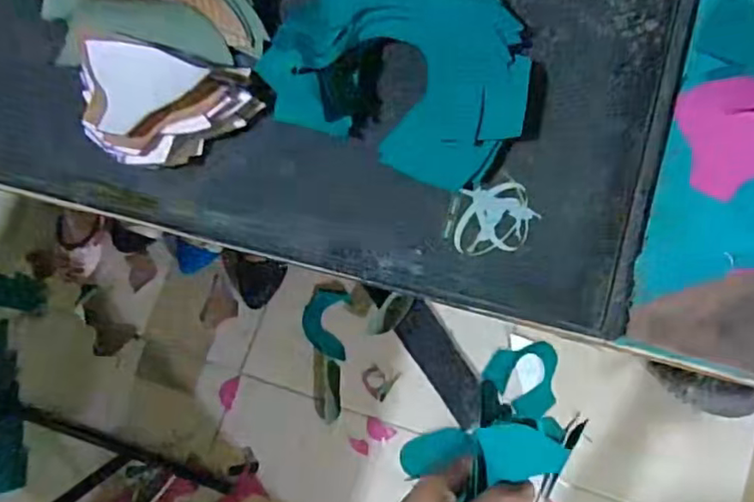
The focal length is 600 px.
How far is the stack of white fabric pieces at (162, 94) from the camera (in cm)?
35.6
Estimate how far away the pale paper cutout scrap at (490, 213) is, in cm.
35.5
